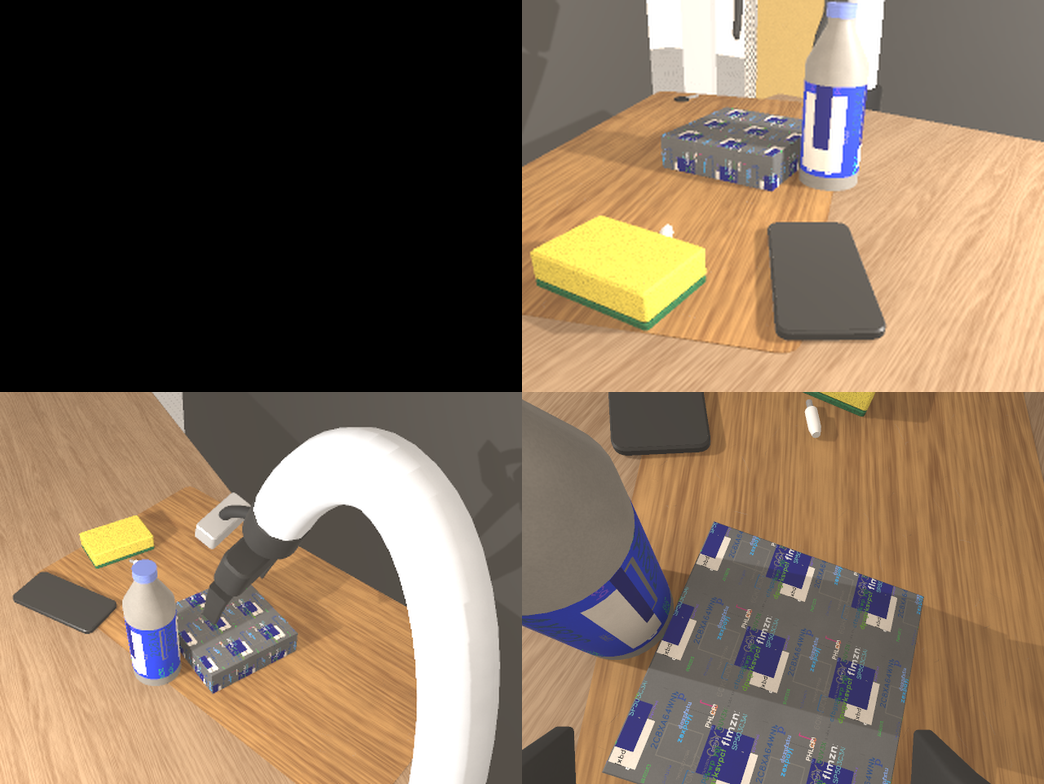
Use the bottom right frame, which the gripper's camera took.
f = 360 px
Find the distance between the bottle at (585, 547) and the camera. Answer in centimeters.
10.7cm

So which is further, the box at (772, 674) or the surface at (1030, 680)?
the surface at (1030, 680)

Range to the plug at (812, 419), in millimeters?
299mm

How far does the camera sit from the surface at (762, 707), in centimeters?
19.1cm

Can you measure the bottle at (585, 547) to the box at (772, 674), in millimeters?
121mm

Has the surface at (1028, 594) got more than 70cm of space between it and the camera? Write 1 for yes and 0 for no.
0

